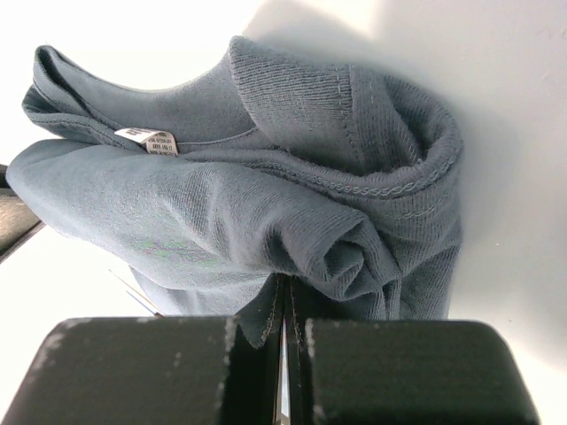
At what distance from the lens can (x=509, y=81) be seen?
0.060 metres

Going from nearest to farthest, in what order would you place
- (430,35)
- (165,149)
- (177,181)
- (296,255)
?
(430,35) → (296,255) → (177,181) → (165,149)

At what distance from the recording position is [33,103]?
0.191 m

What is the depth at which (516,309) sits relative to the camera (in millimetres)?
98

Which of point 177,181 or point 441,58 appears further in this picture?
point 177,181

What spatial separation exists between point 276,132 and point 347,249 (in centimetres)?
3.7

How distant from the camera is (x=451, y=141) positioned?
73mm

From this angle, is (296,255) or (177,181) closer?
(296,255)

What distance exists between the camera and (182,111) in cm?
13.3

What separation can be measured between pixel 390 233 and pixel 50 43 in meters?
0.206

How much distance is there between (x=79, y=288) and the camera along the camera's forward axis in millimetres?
802

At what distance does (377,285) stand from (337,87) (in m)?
0.054

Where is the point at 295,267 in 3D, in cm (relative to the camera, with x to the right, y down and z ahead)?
(0.2, 1.4, 9.3)

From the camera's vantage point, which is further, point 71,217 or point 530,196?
point 71,217

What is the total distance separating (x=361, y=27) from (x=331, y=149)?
30mm

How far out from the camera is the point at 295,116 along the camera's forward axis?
89 mm

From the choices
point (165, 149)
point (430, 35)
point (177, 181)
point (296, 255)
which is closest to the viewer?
point (430, 35)

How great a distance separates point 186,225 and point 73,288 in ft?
2.742

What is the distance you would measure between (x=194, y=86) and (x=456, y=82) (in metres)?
0.086

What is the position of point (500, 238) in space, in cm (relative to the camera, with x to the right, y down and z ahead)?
(5.2, 0.6, 8.5)

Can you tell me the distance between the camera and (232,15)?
0.300ft

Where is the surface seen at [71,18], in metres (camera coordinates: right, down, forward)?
(-0.096, -0.088, 0.152)

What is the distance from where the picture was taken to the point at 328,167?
95 millimetres
